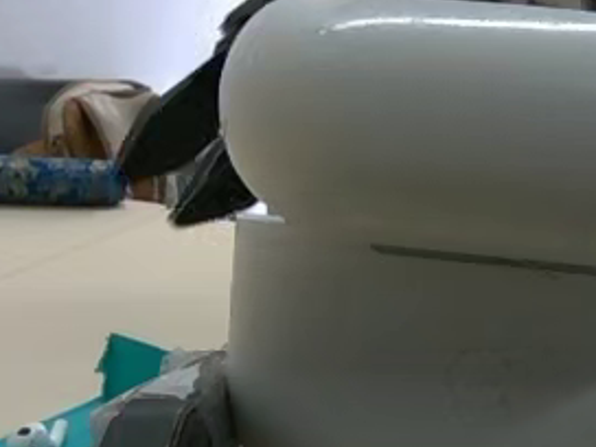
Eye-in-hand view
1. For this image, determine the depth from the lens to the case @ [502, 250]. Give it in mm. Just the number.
80
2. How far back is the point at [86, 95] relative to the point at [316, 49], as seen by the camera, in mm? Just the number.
1022
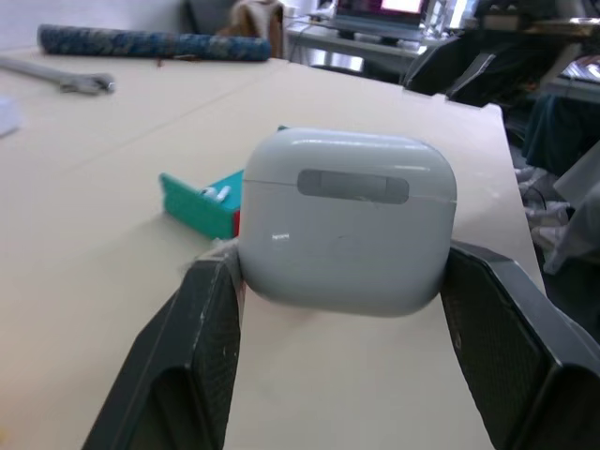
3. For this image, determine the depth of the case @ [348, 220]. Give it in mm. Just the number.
86
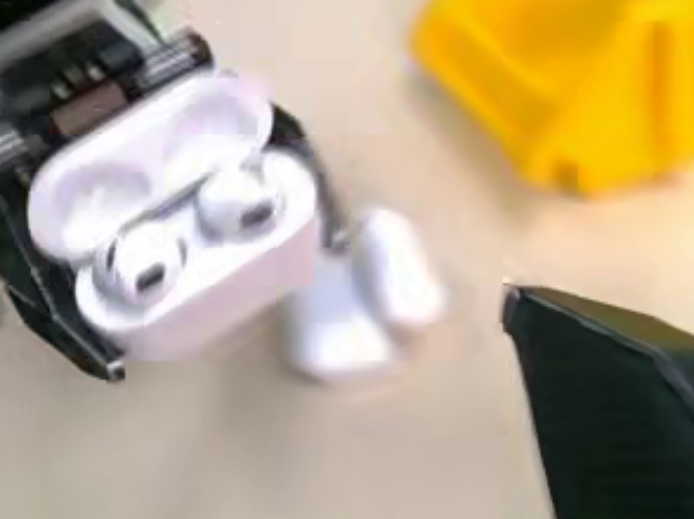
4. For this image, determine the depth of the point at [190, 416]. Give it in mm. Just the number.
305
